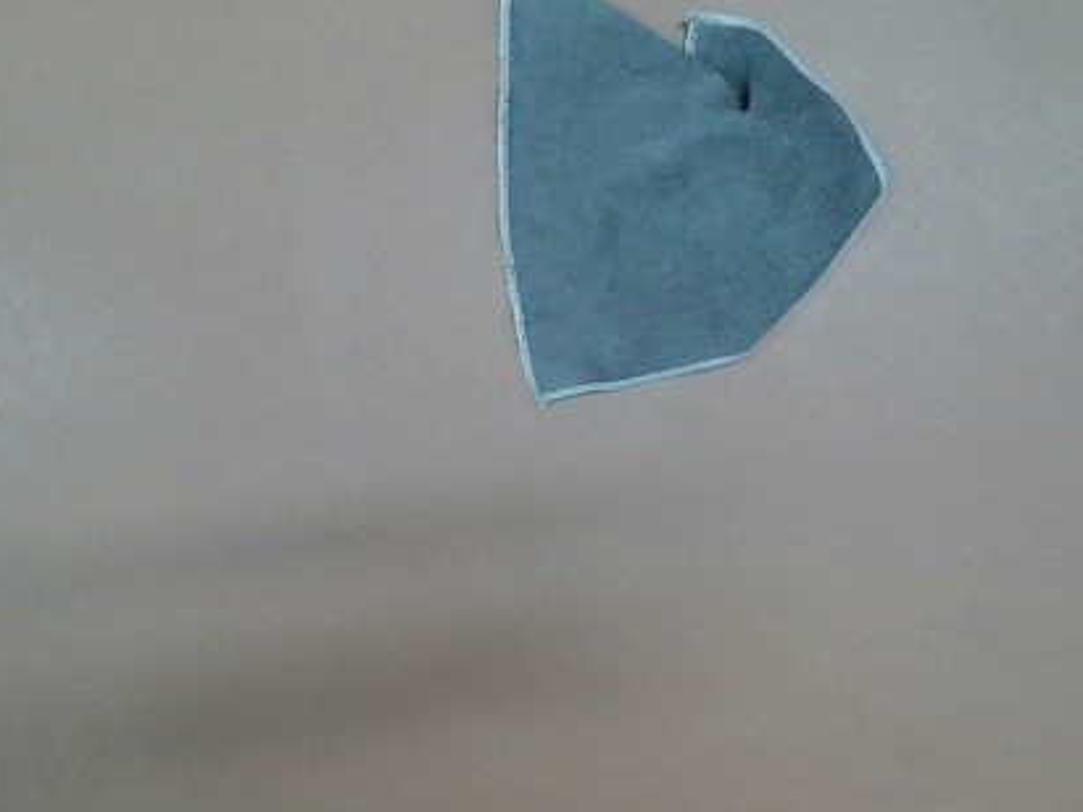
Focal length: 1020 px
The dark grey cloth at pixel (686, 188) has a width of 223 mm.
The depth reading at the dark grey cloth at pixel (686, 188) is 601 mm.
